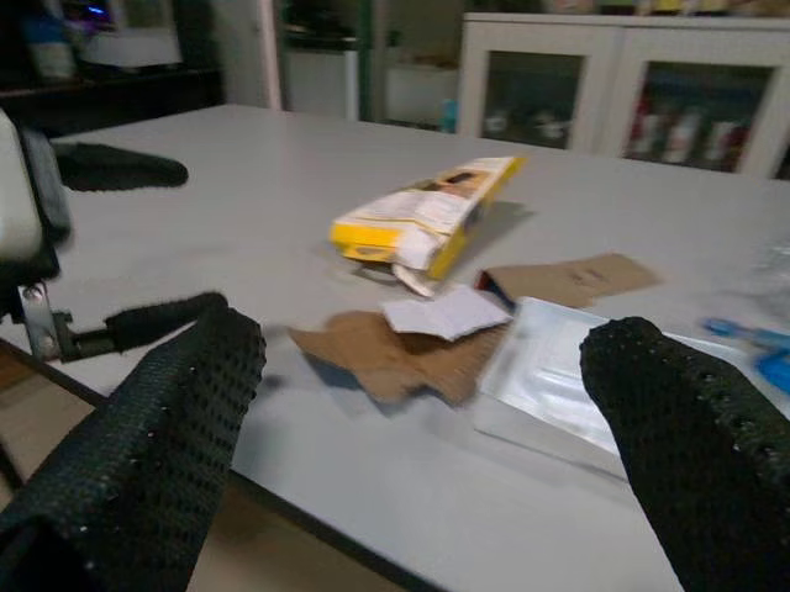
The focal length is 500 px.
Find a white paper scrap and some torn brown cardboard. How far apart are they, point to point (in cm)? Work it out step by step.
White paper scrap: at (448, 312), depth ≈ 32.7 cm
Torn brown cardboard: at (395, 350), depth ≈ 30.4 cm
Gap across the image ≈ 4.1 cm
Depth gap = 32.7 − 30.4 = 2.3 cm
Straight-line distance = √(gap across the image² + depth gap²) = √(4.1² + 2.3²) = 4.7 cm
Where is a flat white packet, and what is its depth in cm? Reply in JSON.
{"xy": [561, 389], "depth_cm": 25.0}
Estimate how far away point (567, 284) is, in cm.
38.5
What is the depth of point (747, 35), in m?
0.933
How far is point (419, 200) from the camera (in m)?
0.425
